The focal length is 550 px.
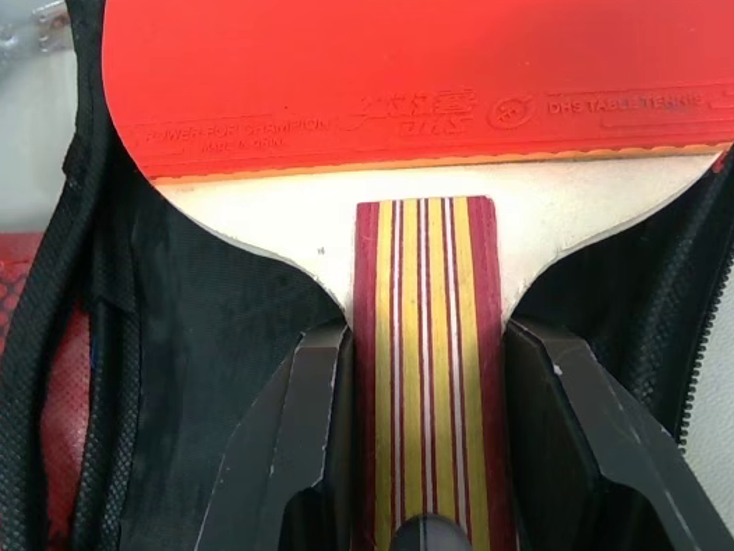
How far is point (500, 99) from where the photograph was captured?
0.099 metres

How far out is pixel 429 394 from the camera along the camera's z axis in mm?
81

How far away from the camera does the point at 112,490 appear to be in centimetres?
13.9

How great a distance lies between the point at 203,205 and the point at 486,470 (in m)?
0.068

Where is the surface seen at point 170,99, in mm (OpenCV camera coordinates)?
(-38, -34, 106)

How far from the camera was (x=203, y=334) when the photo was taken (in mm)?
146

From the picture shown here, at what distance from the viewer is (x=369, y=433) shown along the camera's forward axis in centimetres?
8.2

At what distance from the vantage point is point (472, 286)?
8.9 centimetres

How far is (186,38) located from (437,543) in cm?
9.9

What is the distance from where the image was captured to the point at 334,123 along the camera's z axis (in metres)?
0.102

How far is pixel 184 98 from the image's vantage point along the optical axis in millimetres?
105

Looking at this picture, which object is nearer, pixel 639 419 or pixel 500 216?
pixel 639 419

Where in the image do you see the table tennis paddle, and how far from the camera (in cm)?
[445,32], 10.1 cm

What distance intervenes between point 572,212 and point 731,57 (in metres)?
0.040

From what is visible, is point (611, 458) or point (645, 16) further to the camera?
point (645, 16)

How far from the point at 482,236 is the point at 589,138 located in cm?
2.8

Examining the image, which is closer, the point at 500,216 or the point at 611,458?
the point at 611,458

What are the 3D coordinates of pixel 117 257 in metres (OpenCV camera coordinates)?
(-0.072, -0.005, 0.157)
